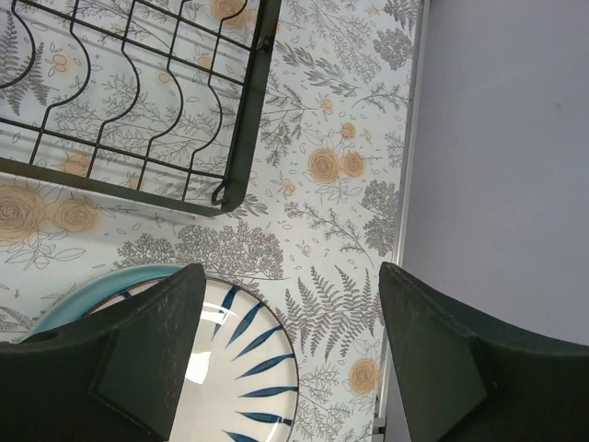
Query: If this photo were rotated 90 degrees clockwise, would the dish rack seen at (132, 98) end up nearer the bottom or top?
Result: Top
Query: If the arm reached for the image centre instead of the dish rack seen at (132, 98), which way would it be off from the dish rack seen at (132, 98), right or left?
Result: Right
